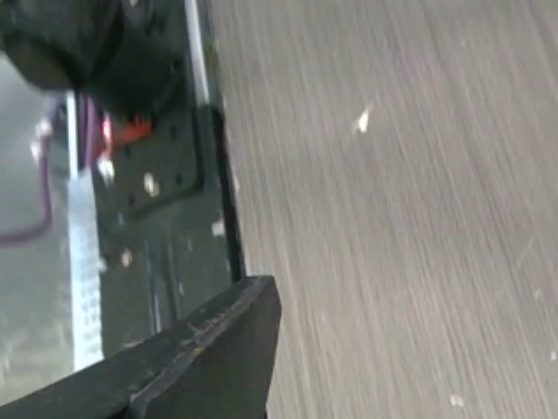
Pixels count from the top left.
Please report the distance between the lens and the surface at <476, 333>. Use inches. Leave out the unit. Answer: 16.0
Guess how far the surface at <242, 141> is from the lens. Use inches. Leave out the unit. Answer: 21.5
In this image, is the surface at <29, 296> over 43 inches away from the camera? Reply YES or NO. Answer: NO
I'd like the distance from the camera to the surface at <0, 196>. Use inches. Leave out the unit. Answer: 25.6
